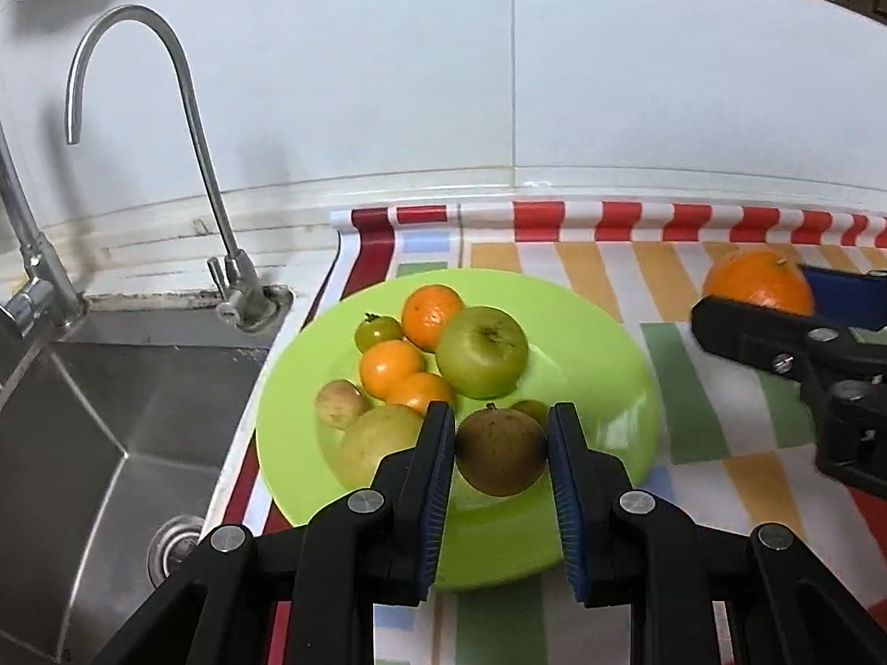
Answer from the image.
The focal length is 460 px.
Subtracting the camera distance of the green apple from that of the brown-green round fruit at pixel (502, 450), is the result positive or negative?
negative
Does the part of the green plate at pixel (604, 382) lie within pixel columns 0 to width / 2?
no
After a vertical flip of this frame, where would the striped cloth at pixel (732, 450) appear: right or left?
right
